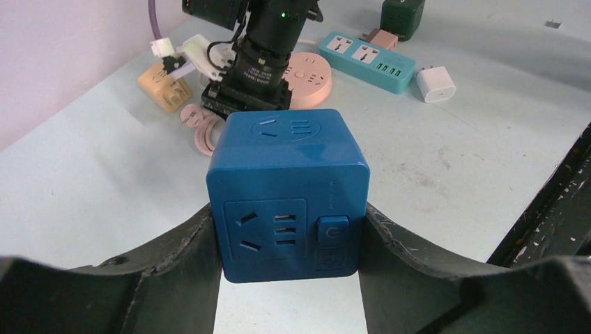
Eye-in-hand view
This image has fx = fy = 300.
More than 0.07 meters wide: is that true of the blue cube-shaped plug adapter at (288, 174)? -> No
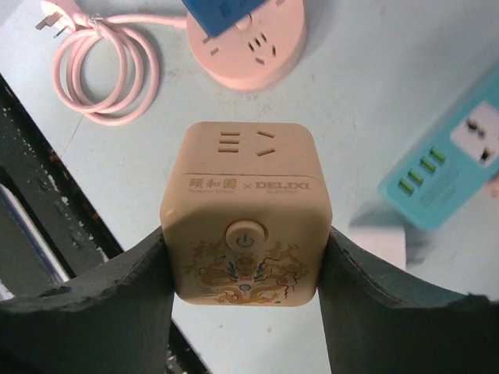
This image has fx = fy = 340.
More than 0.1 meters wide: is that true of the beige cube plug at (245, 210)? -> No
